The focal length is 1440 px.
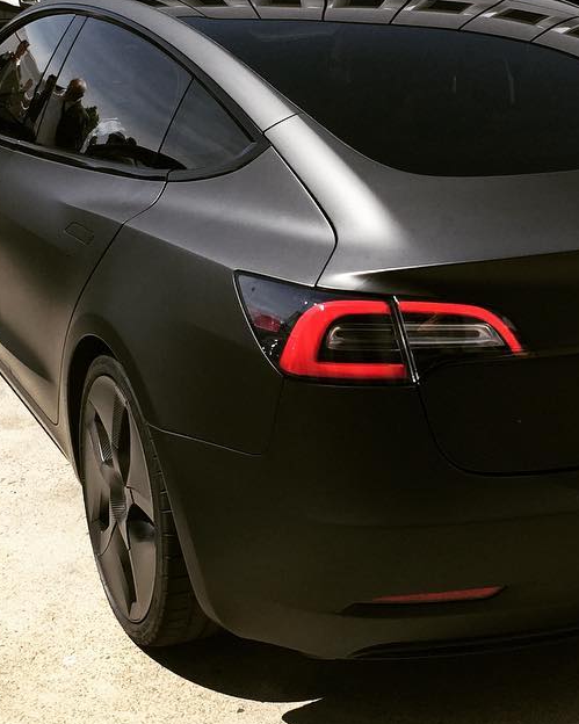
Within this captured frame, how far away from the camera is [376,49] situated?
3733 millimetres

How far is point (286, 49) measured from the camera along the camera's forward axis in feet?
12.2

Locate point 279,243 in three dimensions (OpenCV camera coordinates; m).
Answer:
(-0.02, -0.25, 3.08)

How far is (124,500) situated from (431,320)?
1.13m

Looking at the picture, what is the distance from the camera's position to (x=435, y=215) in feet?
9.85

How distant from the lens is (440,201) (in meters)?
3.05

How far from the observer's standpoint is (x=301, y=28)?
3836mm

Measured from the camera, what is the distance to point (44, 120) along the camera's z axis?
175 inches

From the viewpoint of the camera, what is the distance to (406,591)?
2.94 metres

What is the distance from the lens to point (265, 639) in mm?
3195

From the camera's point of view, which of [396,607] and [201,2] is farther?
[201,2]

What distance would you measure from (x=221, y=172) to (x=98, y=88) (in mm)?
917

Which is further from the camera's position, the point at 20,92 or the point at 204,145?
the point at 20,92

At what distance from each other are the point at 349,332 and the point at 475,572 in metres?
0.54

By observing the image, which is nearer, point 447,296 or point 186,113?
point 447,296

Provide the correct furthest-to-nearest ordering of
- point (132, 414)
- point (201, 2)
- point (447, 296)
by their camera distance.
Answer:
1. point (201, 2)
2. point (132, 414)
3. point (447, 296)

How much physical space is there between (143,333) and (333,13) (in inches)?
46.4

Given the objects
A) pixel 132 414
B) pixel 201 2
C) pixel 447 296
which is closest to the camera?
pixel 447 296

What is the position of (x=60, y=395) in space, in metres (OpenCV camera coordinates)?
(-0.61, 0.08, 3.92)

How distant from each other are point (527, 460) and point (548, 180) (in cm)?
67

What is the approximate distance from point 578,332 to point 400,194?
0.49m

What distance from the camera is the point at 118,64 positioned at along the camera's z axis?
161 inches

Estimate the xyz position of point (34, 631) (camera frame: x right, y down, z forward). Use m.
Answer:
(-0.65, 0.68, 3.83)
